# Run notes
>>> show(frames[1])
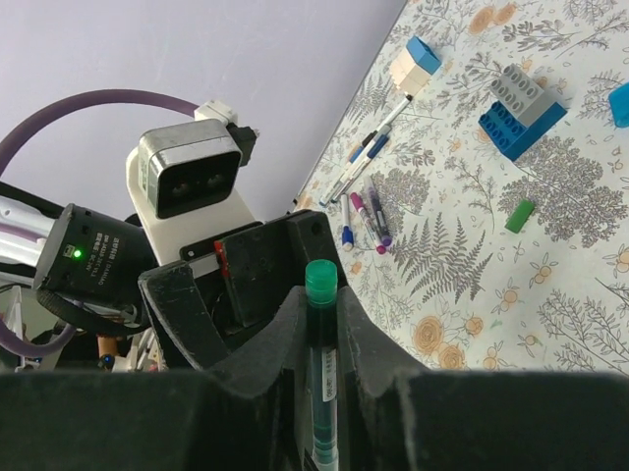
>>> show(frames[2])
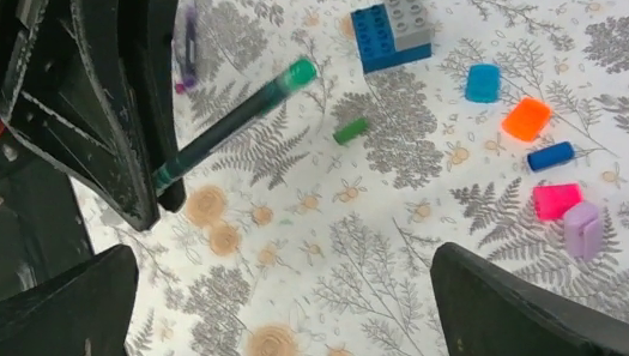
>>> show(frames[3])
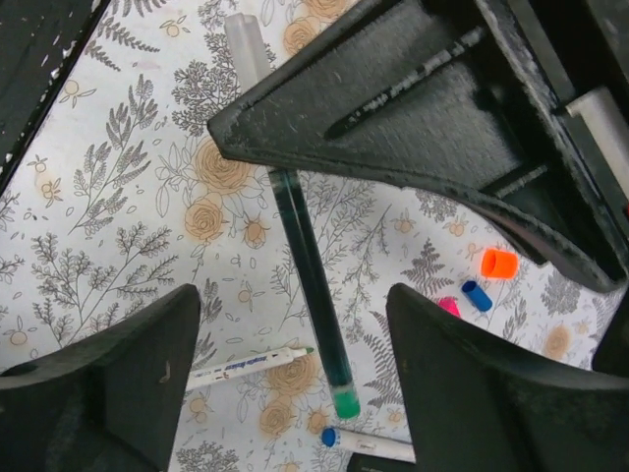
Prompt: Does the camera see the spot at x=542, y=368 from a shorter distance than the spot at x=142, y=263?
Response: Yes.

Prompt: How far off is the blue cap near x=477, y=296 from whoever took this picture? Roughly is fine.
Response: 40 cm.

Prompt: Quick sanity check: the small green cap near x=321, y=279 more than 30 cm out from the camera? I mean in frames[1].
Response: No.

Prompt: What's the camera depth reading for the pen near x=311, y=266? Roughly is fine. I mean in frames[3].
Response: 14 cm.

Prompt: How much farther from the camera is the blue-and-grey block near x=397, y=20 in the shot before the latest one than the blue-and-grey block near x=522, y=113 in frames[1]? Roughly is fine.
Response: 9 cm.

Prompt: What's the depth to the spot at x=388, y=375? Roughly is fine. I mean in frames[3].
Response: 38 cm.

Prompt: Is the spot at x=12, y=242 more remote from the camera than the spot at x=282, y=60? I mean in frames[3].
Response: No.

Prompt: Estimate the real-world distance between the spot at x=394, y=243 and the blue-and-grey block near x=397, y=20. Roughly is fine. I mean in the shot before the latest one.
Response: 20 cm.

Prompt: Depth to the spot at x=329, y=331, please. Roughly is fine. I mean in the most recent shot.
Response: 15 cm.

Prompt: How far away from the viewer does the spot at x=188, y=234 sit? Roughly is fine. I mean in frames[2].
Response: 46 cm.

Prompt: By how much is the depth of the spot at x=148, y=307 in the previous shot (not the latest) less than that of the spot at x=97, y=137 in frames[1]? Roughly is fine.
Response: 35 cm.

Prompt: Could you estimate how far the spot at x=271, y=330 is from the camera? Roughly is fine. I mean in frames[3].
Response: 33 cm.

